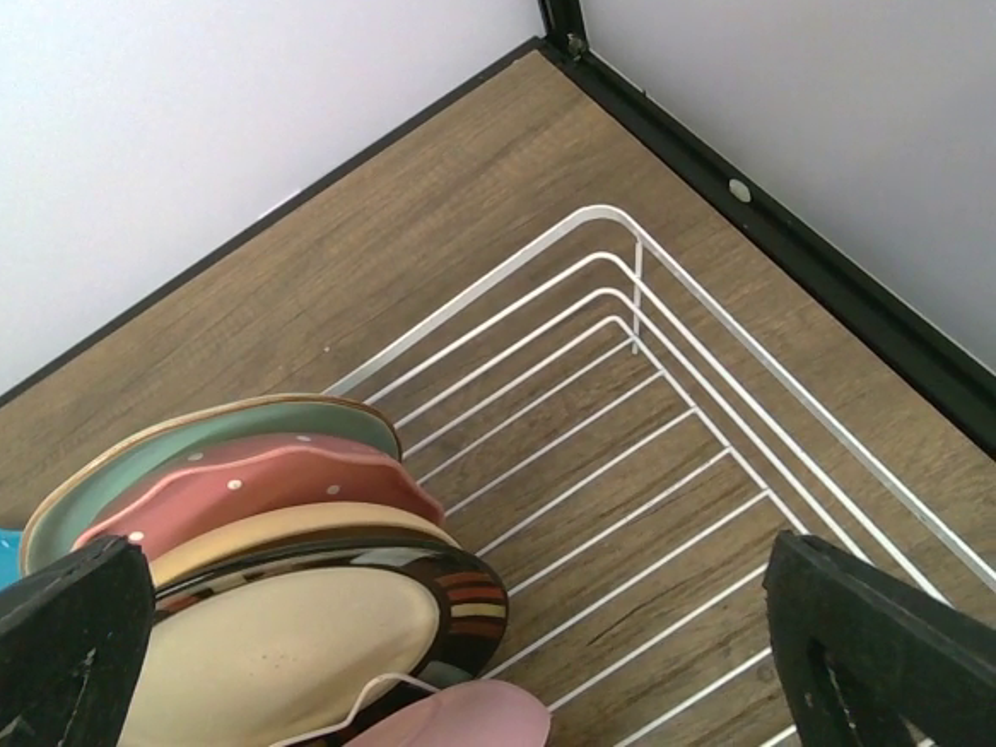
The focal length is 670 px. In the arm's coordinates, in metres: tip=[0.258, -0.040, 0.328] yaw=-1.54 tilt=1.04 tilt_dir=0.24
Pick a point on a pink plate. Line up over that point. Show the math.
Pink plate: pixel (234, 481)
Spot straight below the gripper: (660, 705)
Gap right in the picture: about -0.146 m
Gap up in the picture: about 0.076 m
Picture right, in the arm's axes = (cos(yaw), sin(yaw)) = (cos(-1.54), sin(-1.54)) = (0.031, -1.000)
Picture up, in the arm's axes = (-sin(yaw), cos(yaw)) = (1.000, 0.031)
Move = gap right * picture right + gap up * picture up = -0.146 * (0.031, -1.000) + 0.076 * (1.000, 0.031) = (0.071, 0.148) m
Goal = tip + move = (0.258, -0.040) + (0.071, 0.148) = (0.329, 0.108) m
Length of the move = sqrt(0.071^2 + 0.148^2) = 0.164 m
Lined up before moving (within 0.02 m)? 0.164 >= 0.02, so no
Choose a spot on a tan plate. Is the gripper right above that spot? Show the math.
Tan plate: pixel (257, 532)
Spot straight below the gripper: (660, 705)
Gap right in the picture: about -0.127 m
Gap up in the picture: about 0.051 m
Picture right, in the arm's axes = (cos(yaw), sin(yaw)) = (cos(-1.54), sin(-1.54)) = (0.031, -1.000)
Picture up, in the arm's axes = (-sin(yaw), cos(yaw)) = (1.000, 0.031)
Move = gap right * picture right + gap up * picture up = -0.127 * (0.031, -1.000) + 0.051 * (1.000, 0.031) = (0.047, 0.129) m
Goal = tip + move = (0.258, -0.040) + (0.047, 0.129) = (0.305, 0.089) m
Length of the move = sqrt(0.047^2 + 0.129^2) = 0.137 m
Lined up (within 0.02 m)? 0.137 >= 0.02, so no
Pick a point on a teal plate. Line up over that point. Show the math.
Teal plate: pixel (67, 511)
Spot straight below the gripper: (660, 705)
Gap right in the picture: about -0.223 m
Gap up in the picture: about 0.067 m
Picture right, in the arm's axes = (cos(yaw), sin(yaw)) = (cos(-1.54), sin(-1.54)) = (0.031, -1.000)
Picture up, in the arm's axes = (-sin(yaw), cos(yaw)) = (1.000, 0.031)
Move = gap right * picture right + gap up * picture up = -0.223 * (0.031, -1.000) + 0.067 * (1.000, 0.031) = (0.060, 0.225) m
Goal = tip + move = (0.258, -0.040) + (0.060, 0.225) = (0.318, 0.185) m
Length of the move = sqrt(0.060^2 + 0.225^2) = 0.233 m
Lined up before moving (within 0.02 m)? 0.233 >= 0.02, so no
